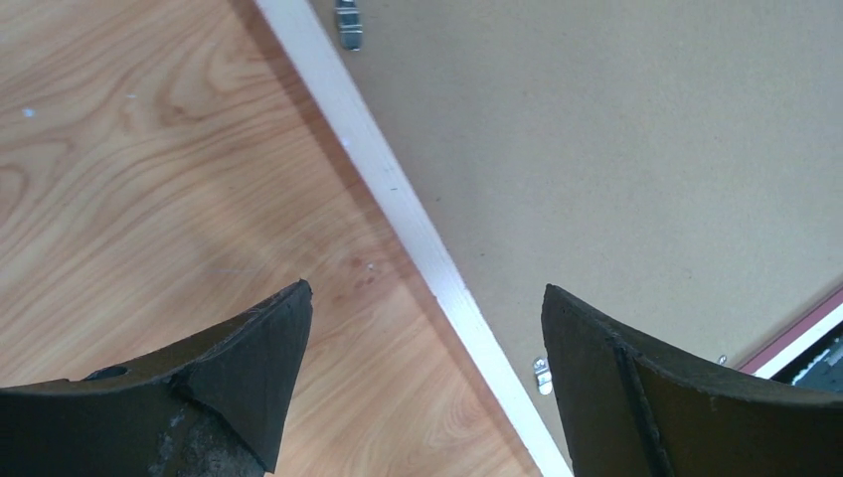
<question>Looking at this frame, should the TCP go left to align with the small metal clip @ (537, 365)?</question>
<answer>No.</answer>
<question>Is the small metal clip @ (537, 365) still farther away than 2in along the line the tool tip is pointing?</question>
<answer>No.</answer>
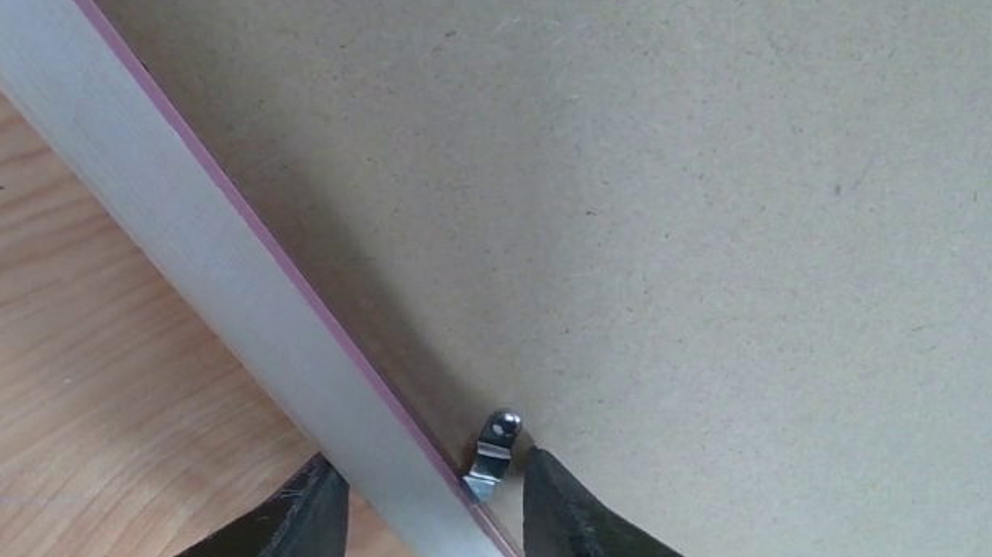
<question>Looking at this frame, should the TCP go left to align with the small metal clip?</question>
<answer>No.</answer>
